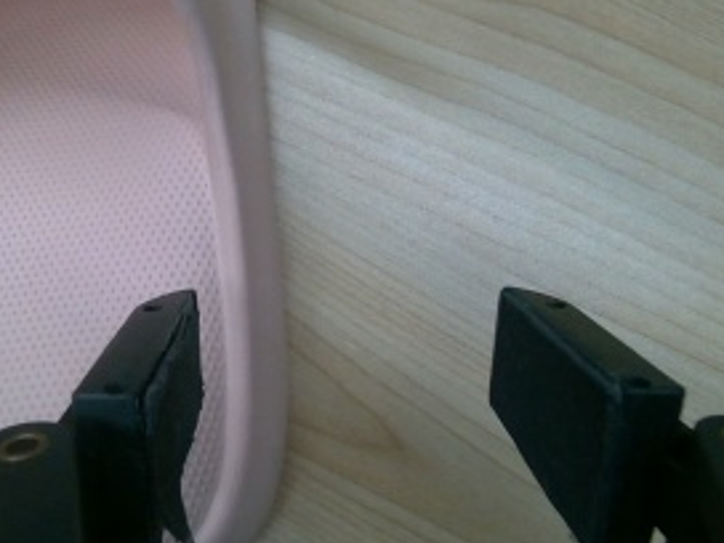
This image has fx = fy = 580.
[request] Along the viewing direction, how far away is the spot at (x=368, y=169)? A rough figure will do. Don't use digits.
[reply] Sixteen centimetres
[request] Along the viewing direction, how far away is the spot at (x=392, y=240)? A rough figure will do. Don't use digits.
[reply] Sixteen centimetres
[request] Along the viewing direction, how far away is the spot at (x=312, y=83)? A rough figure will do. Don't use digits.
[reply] Seventeen centimetres
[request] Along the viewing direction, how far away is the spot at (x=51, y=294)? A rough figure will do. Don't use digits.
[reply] Twelve centimetres
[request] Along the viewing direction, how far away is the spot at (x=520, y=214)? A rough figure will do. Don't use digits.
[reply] Sixteen centimetres
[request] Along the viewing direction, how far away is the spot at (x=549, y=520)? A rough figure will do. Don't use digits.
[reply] Fourteen centimetres
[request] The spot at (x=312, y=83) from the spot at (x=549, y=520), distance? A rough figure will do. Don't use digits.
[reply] Thirteen centimetres
